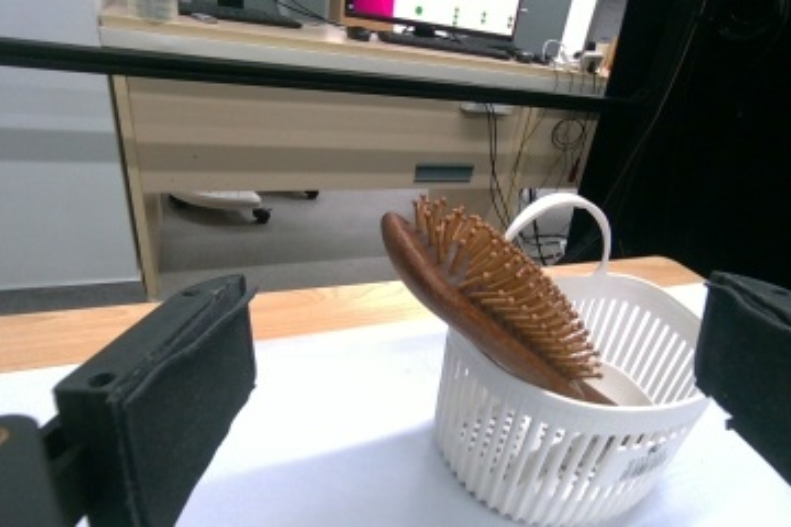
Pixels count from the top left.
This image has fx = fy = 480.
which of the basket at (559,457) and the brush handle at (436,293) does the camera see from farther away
the basket
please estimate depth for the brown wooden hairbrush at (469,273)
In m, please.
0.192 meters
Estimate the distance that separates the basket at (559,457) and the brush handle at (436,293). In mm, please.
117 millimeters
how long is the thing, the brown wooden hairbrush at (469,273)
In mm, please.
121 millimeters
